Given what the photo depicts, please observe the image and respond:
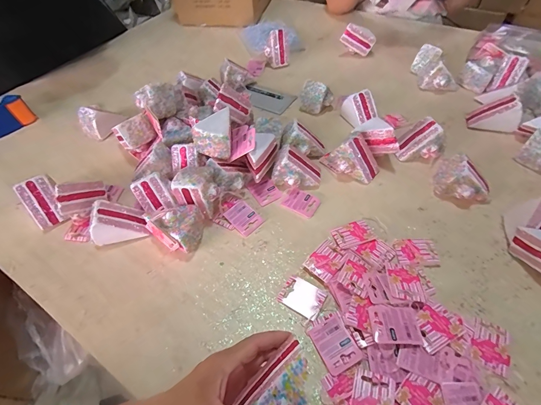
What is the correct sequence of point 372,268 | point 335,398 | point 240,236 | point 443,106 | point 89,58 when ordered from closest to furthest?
point 335,398 → point 372,268 → point 240,236 → point 443,106 → point 89,58

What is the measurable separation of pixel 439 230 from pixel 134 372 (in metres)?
0.505

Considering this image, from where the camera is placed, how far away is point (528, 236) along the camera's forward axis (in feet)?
1.374

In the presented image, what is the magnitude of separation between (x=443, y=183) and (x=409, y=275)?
0.194m

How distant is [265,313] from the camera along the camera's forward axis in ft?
1.367

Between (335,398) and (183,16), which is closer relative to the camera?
(335,398)

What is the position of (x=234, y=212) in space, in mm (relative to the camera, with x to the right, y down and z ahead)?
(-64, 18, 519)

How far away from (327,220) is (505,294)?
0.273 meters

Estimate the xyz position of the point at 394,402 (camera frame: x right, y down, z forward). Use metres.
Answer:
(0.143, 0.232, 0.336)

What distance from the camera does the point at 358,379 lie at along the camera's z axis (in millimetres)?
356

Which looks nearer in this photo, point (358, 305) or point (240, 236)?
point (358, 305)

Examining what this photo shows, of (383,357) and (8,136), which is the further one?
(8,136)

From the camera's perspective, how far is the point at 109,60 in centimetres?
94.9

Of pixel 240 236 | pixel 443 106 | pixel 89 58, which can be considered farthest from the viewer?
pixel 89 58

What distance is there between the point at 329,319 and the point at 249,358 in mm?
159

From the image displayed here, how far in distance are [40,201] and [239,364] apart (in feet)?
1.559

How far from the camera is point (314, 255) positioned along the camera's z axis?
0.452 m

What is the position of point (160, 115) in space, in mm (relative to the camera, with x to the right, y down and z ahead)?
(-228, -181, 603)

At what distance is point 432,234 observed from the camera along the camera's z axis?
1.574 ft

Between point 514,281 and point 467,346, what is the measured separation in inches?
5.65

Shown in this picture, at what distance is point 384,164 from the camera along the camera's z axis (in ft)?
1.887

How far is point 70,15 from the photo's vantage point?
944mm

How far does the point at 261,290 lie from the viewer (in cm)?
43.5
